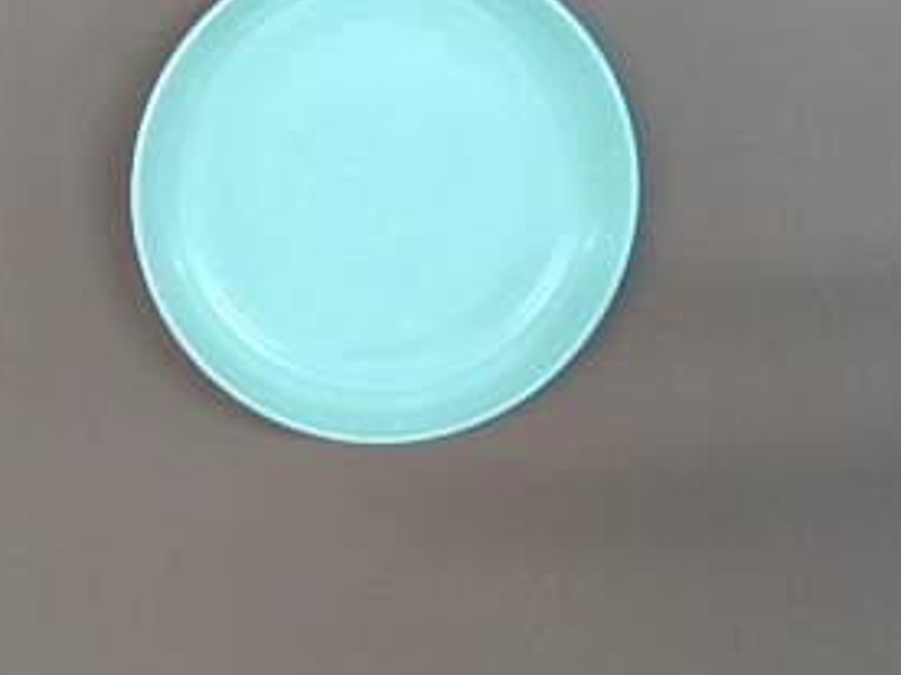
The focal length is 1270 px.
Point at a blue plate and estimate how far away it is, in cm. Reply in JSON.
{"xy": [390, 177], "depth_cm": 51.3}
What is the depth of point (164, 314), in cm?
50.6
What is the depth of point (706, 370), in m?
0.540
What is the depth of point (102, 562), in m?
0.563
